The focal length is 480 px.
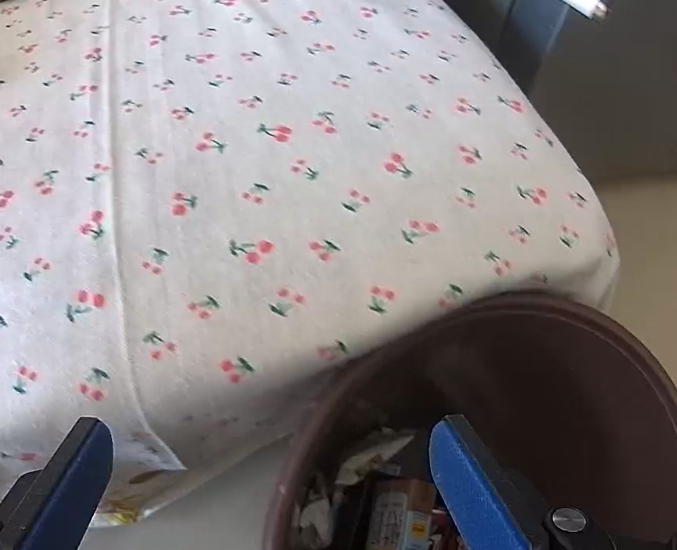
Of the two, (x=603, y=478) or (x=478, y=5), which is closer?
(x=603, y=478)

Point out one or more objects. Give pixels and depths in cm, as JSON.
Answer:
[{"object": "brown trash bin", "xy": [653, 394], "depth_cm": 23.6}]

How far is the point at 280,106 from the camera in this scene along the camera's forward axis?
255mm

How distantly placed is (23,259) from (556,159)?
29.2cm

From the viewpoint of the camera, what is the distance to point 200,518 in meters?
0.418

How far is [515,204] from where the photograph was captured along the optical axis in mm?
239

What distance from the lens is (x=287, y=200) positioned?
0.223 meters

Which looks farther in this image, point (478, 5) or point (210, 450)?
point (478, 5)

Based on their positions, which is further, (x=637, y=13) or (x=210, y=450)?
(x=637, y=13)

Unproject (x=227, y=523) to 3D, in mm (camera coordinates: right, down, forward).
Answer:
(-103, 244, 419)

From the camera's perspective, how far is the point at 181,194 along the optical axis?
0.216m

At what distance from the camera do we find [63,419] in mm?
163

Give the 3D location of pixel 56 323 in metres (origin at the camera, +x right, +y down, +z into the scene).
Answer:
(-0.118, 0.020, 0.178)

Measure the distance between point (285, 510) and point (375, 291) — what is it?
100 mm

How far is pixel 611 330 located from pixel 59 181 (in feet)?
1.011

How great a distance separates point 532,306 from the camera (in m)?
0.242

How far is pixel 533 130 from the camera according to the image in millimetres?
272

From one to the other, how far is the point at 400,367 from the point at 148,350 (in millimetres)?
125
